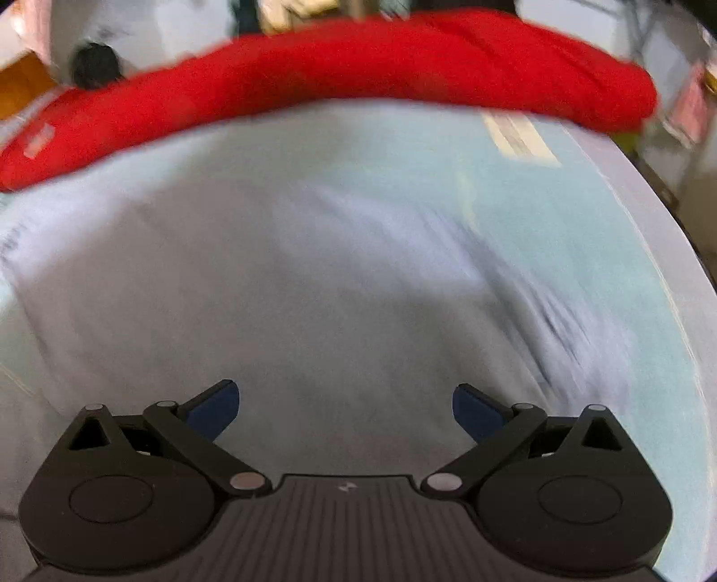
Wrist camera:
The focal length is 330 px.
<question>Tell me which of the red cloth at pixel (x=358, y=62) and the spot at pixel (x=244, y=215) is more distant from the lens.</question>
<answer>The red cloth at pixel (x=358, y=62).</answer>
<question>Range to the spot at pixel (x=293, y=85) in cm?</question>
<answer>About 38 cm.</answer>
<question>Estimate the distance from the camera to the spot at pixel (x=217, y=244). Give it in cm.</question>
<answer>About 26 cm.</answer>
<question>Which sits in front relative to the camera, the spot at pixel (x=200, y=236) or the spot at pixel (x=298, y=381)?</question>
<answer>The spot at pixel (x=298, y=381).</answer>
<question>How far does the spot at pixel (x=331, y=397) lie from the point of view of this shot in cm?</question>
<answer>About 18 cm.</answer>
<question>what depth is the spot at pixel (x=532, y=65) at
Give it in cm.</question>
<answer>About 34 cm.</answer>
